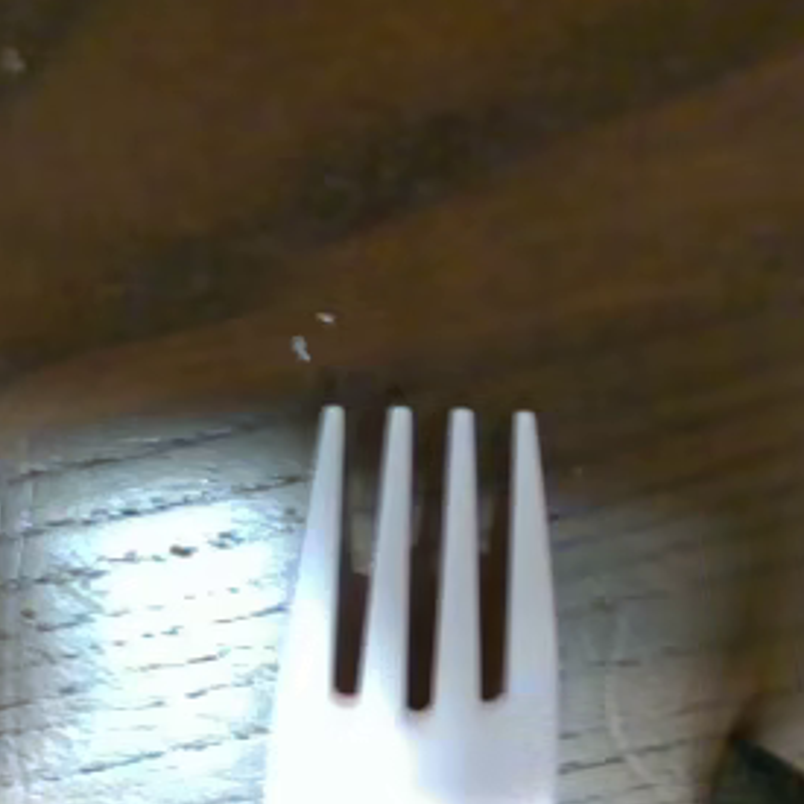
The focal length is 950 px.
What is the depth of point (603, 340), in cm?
7.5
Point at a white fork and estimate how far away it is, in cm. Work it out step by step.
Location: (404, 790)
Opposite edges: (276, 699), (553, 707)
Apparent size = √((553 − 276)² + (707 − 699)²) = 277 px
True size ≈ 2.5 cm
Distance = focal length × true size / apparent size = 950 × 2.5 / 277 = 8.6 cm
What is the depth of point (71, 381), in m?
0.077
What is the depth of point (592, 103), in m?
0.067
